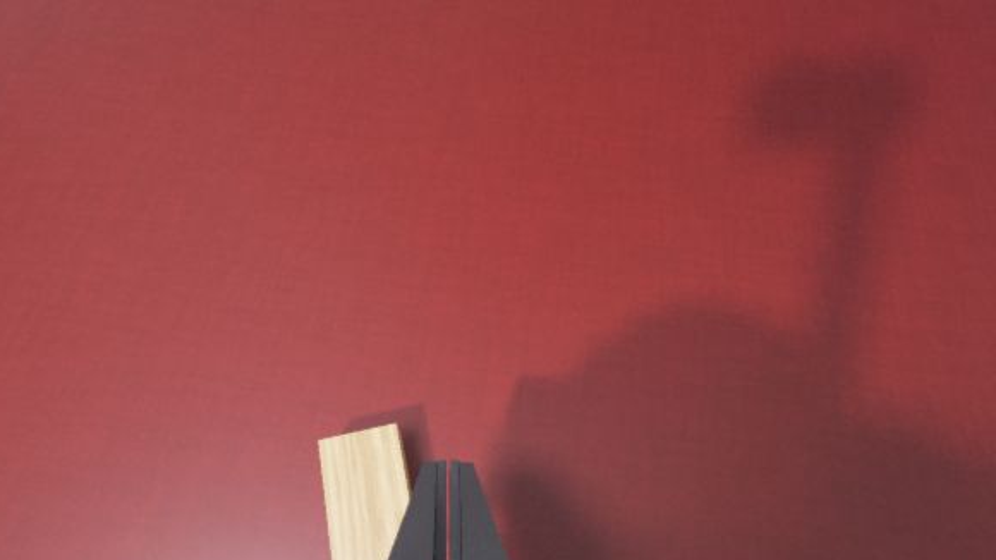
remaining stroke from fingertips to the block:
1.9 centimetres.
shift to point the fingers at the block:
Left by 2.4 centimetres, then down by 2.4 centimetres.
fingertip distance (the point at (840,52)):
24.7 centimetres.
